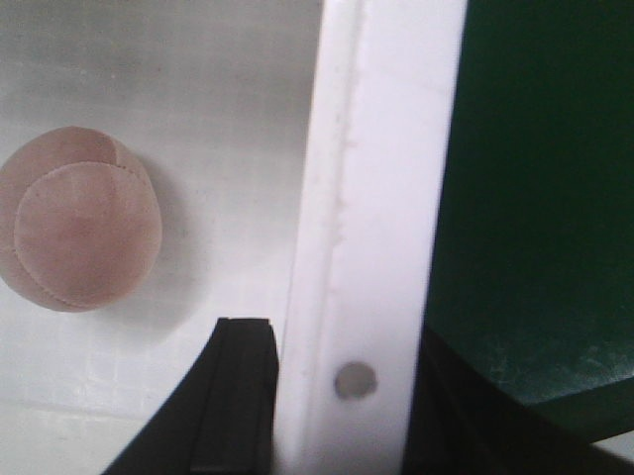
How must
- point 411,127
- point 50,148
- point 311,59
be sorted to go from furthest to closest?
point 311,59 → point 50,148 → point 411,127

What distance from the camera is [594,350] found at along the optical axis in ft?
0.914

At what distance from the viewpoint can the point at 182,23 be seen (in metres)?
0.264

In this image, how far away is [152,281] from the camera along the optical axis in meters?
0.278

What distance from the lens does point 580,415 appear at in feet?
0.912

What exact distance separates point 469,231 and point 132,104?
0.199 meters

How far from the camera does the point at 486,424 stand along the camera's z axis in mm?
75

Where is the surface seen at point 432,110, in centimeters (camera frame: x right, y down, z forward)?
(1.6, -1.6, 7.0)

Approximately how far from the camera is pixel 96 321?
0.282m

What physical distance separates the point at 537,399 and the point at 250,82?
23.9cm

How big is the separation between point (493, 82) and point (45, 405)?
314 mm

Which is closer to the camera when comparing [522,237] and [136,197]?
[136,197]

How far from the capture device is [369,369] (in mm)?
71

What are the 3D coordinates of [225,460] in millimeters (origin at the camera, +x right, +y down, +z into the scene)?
(-13, 34, 71)

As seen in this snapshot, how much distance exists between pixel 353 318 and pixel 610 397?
0.897 ft

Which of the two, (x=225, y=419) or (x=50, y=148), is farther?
(x=50, y=148)

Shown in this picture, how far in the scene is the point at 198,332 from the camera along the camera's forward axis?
0.920ft

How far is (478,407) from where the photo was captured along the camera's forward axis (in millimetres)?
80

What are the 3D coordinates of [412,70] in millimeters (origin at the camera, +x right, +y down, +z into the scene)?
(13, -22, 69)

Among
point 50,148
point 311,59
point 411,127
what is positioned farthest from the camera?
point 311,59

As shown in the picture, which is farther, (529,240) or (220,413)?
(529,240)

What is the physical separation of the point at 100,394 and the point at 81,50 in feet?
0.630

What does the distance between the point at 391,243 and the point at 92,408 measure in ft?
0.906
